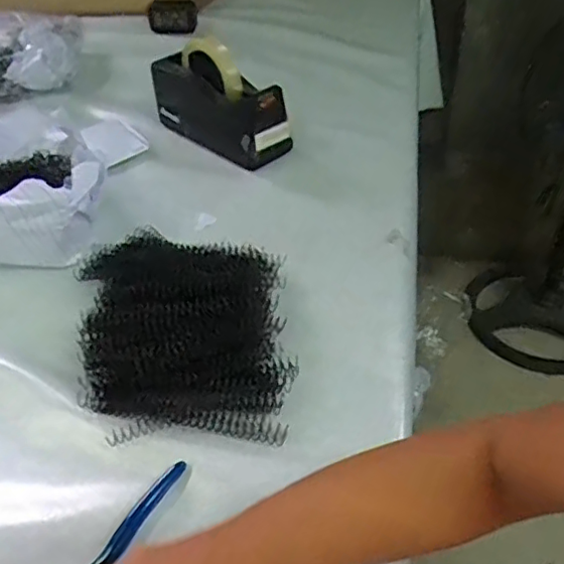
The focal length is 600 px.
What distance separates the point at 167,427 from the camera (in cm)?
47.9

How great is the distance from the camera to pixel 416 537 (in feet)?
1.089

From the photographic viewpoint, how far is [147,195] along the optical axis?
745 mm

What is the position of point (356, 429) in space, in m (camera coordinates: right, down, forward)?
(0.057, 0.114, 0.466)

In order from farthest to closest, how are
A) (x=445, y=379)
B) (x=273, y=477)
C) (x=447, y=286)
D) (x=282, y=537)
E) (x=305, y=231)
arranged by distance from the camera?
(x=447, y=286), (x=445, y=379), (x=305, y=231), (x=273, y=477), (x=282, y=537)

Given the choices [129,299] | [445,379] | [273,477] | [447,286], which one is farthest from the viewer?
[447,286]

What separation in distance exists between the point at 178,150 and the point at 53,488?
19.95 inches

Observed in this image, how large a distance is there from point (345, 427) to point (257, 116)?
42.9 cm

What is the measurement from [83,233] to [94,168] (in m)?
0.071

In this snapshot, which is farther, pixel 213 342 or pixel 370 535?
pixel 213 342

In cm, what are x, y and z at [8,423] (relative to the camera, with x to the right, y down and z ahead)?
(-21.5, 11.1, 47.5)

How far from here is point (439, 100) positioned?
1.803m

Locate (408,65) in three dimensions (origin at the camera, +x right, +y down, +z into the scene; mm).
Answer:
(217, -371, 1038)

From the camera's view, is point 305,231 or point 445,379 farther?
point 445,379

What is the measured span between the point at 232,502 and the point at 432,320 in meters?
1.106

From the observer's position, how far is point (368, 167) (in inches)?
28.16

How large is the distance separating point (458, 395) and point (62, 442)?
1332 millimetres

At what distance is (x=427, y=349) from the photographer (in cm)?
152.4

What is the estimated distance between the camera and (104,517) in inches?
16.55

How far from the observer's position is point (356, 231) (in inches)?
25.55

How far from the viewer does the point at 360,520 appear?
12.89 inches

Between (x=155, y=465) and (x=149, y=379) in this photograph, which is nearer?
(x=155, y=465)

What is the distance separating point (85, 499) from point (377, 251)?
1.202 ft
